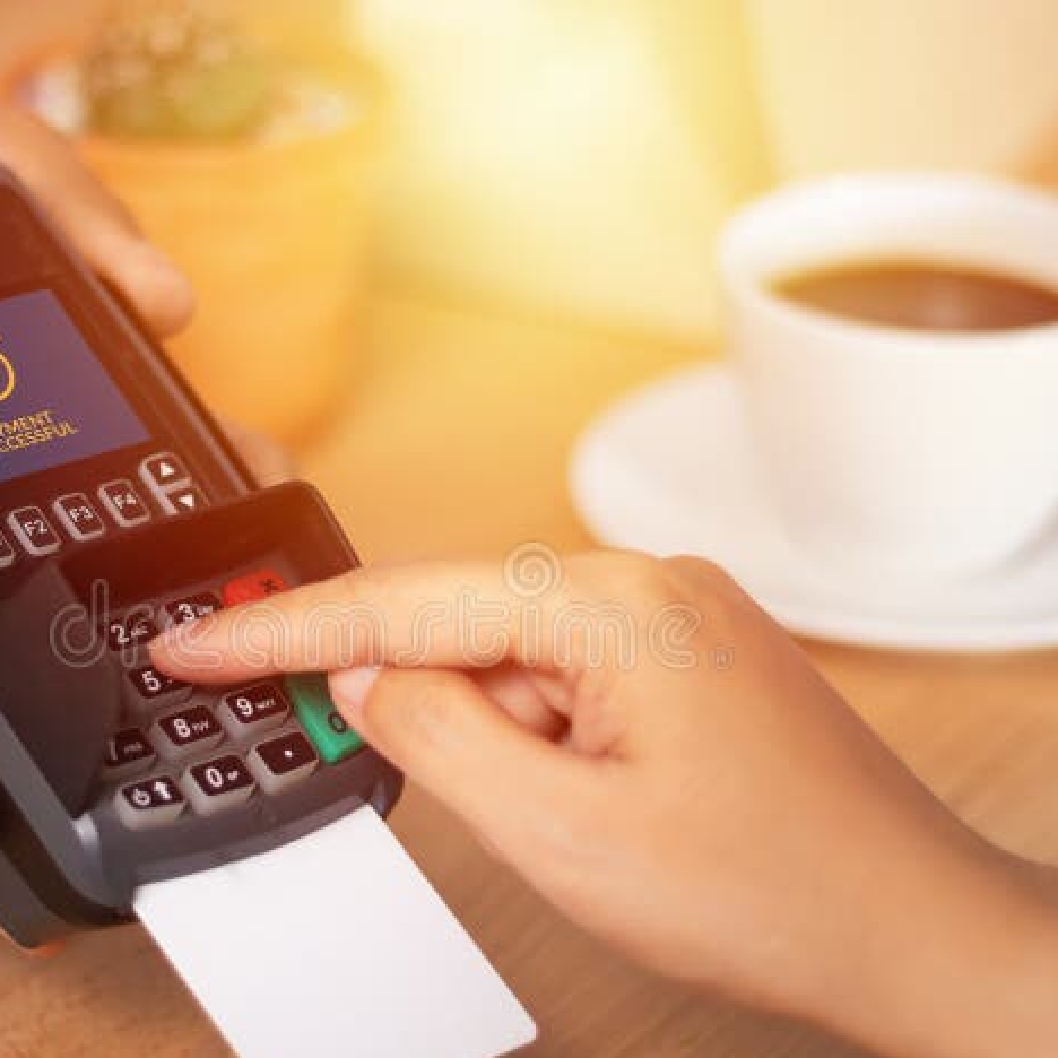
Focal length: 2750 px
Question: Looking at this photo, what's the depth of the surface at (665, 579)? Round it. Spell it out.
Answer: nineteen inches

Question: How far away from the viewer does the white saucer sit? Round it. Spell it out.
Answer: twenty-five inches

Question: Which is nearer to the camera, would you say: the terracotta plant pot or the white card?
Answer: the white card

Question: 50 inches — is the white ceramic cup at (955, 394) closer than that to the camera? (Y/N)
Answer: Y

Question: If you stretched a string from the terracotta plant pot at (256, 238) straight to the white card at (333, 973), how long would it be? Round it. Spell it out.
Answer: nine inches

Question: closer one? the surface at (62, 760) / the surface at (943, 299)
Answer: the surface at (62, 760)

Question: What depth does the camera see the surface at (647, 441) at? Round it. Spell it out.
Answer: twenty-eight inches

